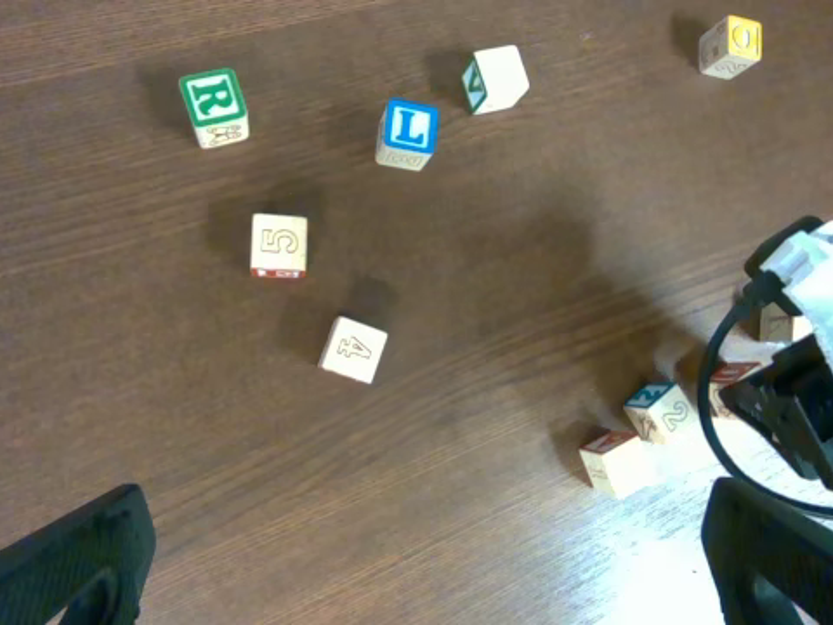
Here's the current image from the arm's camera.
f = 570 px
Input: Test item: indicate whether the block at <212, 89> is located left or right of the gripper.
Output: left
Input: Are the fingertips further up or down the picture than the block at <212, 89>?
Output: down
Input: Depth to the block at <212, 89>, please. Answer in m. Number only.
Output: 0.311
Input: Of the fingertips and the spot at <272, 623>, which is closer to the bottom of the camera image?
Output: the spot at <272, 623>
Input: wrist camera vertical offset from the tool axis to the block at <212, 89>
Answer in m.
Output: 0.047 up
